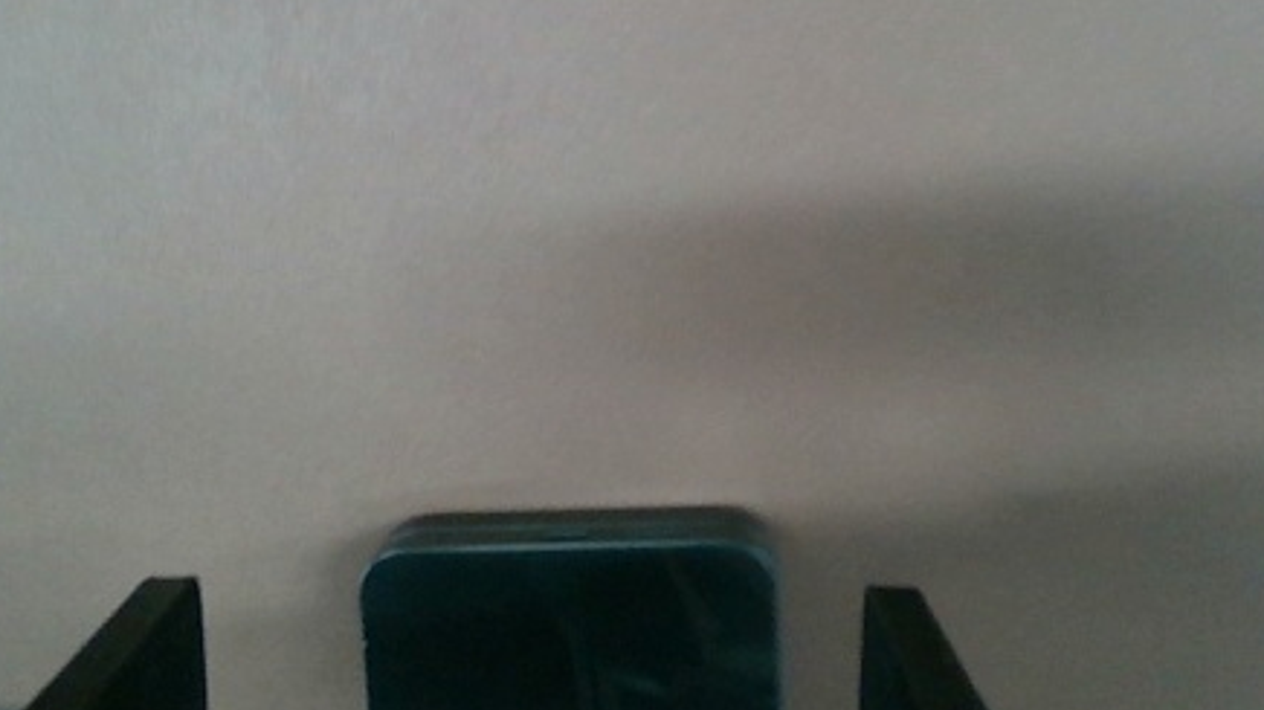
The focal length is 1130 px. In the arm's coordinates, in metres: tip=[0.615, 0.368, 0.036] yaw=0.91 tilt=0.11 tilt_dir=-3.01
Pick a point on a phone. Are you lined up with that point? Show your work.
Phone: at (572, 685)
Where the gripper would land: (561, 556)
Gap right in the image ≈ 0.002 m
Gap up in the image ≈ -0.022 m
Image right, in the arm's axes = (cos(yaw), sin(yaw)) = (cos(0.91), sin(0.91)) = (0.614, 0.790)
Image up, in the arm's axes = (-sin(yaw), cos(yaw)) = (-0.790, 0.614)
Move = gap right × image right + gap up × image up = 0.002 × (0.614, 0.790) + (-0.022) × (-0.790, 0.614) = (0.019, -0.012) m
New position = tip + move = (0.615, 0.368) + (0.019, -0.012) = (0.634, 0.356) m
Distance to move = √(0.019² + (-0.012)²) = 0.022 m
Lined up (within 0.02 m)? 0.022 ≥ 0.02, so no
